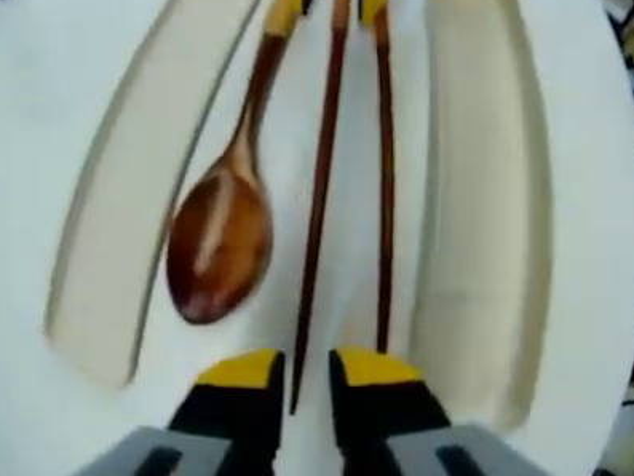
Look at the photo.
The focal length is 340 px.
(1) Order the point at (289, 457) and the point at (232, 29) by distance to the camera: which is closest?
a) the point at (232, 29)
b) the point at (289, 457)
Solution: b
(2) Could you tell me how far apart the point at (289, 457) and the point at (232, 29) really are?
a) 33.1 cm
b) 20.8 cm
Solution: b
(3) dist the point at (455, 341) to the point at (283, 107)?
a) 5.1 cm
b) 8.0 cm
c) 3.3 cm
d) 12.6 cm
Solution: d
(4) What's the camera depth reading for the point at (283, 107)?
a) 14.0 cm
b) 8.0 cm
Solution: a
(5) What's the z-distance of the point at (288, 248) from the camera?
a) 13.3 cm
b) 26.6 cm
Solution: a
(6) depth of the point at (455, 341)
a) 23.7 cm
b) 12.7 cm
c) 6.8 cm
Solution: b
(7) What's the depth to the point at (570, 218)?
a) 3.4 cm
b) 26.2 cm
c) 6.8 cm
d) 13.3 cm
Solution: d
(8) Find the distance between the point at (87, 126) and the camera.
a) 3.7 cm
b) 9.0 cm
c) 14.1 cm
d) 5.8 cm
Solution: c
